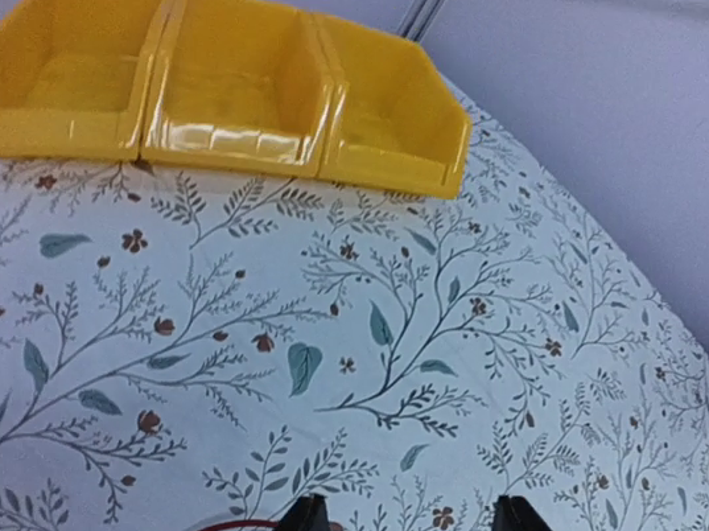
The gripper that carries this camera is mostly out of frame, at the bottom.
The yellow plastic bin located at (75, 46) sits forty-three centimetres from the gripper's fingertips.
The side offset from the fingertips to the yellow three-compartment bin located at (119, 69) works out to twenty-five centimetres left.
In the camera picture, the jaws need to travel toward the yellow three-compartment bin located at (119, 69) by going up.
Looking down the gripper's axis, the fingertips are behind the yellow three-compartment bin located at (119, 69) by twenty-eight centimetres.
